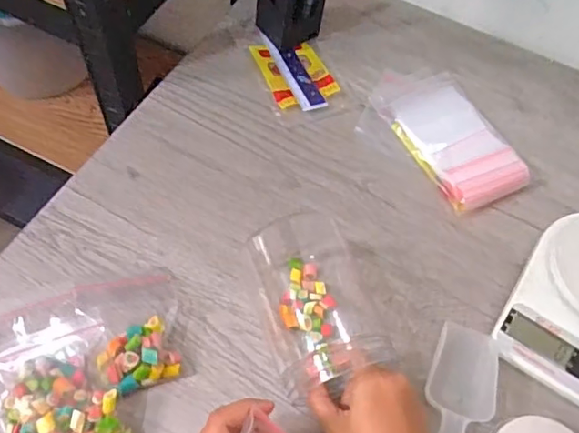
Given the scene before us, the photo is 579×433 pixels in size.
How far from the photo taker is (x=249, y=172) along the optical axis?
0.566 m

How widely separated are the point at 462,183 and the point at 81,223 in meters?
0.367

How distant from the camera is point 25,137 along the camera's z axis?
37.65 inches

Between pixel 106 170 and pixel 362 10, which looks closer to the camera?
pixel 106 170

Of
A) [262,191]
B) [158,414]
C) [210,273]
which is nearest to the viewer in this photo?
[158,414]

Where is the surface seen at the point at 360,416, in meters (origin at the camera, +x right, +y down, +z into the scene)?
(0.049, 0.138, 0.383)

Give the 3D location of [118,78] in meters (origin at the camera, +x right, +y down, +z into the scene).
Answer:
(-0.184, -0.149, 0.599)

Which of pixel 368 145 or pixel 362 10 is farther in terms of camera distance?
pixel 362 10

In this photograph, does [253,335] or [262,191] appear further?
[262,191]

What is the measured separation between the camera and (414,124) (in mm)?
602

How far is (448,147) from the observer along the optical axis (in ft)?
1.830

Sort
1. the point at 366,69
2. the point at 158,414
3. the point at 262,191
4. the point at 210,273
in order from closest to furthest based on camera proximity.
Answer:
the point at 158,414, the point at 210,273, the point at 262,191, the point at 366,69

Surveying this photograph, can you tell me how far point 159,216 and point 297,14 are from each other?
28.5 cm

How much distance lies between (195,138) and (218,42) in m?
0.152

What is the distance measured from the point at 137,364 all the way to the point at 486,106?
46.9 cm

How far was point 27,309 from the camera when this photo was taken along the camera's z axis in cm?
46.8

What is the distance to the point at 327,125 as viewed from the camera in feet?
1.957

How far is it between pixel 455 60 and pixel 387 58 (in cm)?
8.1

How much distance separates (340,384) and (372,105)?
31.4 cm

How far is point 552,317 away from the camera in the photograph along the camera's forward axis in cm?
48.0

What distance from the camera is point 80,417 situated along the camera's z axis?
0.407 metres

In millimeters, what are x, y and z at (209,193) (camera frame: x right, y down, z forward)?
(-78, -23, 548)

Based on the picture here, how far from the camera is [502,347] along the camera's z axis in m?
0.470
